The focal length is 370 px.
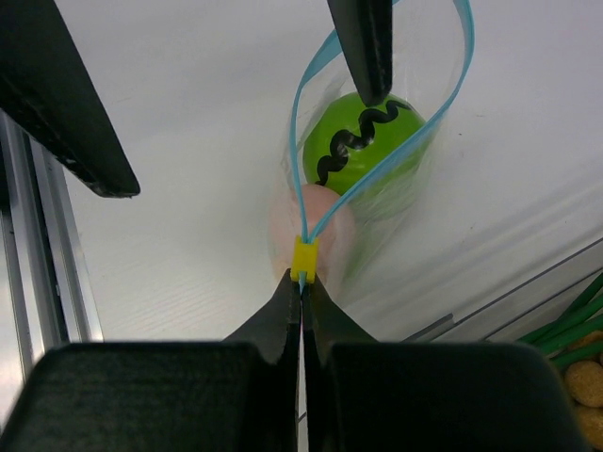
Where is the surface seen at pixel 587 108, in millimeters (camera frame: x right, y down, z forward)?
(277, -119, 358)

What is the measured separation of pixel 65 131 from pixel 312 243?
76mm

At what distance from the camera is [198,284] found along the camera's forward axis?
1.000 feet

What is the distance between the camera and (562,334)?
0.21 metres

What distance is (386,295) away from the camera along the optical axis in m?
0.29

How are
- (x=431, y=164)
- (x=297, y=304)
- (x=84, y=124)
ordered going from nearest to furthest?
(x=84, y=124)
(x=297, y=304)
(x=431, y=164)

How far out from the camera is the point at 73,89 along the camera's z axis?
3.27 inches

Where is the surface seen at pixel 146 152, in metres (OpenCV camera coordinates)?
(-0.155, -0.076, 0.358)

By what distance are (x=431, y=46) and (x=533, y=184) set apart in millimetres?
186

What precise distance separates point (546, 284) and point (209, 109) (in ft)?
1.13

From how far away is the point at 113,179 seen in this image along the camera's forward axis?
3.44 inches

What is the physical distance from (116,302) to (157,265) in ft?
0.14

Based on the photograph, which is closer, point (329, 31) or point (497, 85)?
point (497, 85)

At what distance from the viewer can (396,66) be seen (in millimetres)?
389

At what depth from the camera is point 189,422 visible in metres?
0.03

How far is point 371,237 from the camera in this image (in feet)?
1.03

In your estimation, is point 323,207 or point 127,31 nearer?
point 323,207

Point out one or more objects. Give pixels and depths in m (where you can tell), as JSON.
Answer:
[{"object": "yellow slider", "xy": [301, 257], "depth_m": 0.123}, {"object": "zipper", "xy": [293, 152]}]
